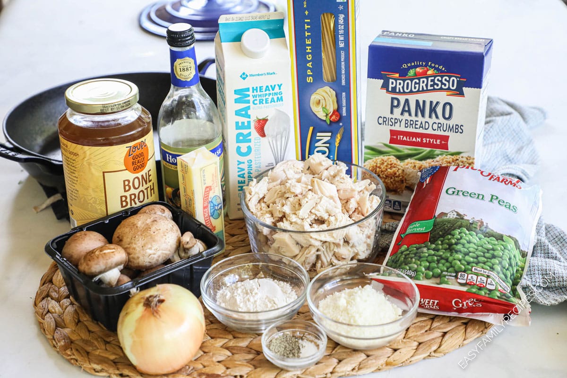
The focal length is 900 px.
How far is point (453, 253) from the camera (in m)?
0.910
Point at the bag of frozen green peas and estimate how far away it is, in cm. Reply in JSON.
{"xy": [468, 242], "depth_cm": 91.9}
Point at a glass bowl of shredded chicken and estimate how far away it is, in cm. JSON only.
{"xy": [315, 212], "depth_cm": 93.3}
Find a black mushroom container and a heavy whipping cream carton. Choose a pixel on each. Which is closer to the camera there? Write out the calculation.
Black mushroom container: pixel (118, 295), depth ≈ 85.1 cm
Heavy whipping cream carton: pixel (252, 98), depth ≈ 99.5 cm
Depths: 85.1 < 99.5
Answer: black mushroom container
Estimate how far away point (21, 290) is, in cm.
96.1
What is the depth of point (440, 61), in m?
0.988
